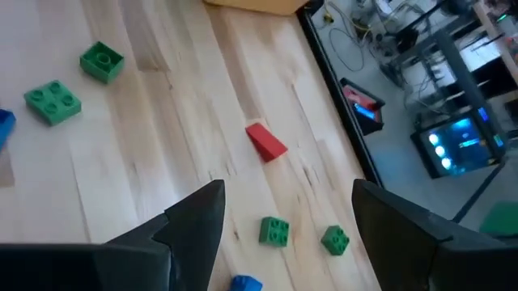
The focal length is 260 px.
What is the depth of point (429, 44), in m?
2.726
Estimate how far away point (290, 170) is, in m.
0.416
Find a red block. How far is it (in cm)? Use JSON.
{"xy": [266, 141], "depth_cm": 38.8}
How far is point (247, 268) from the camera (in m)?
0.323
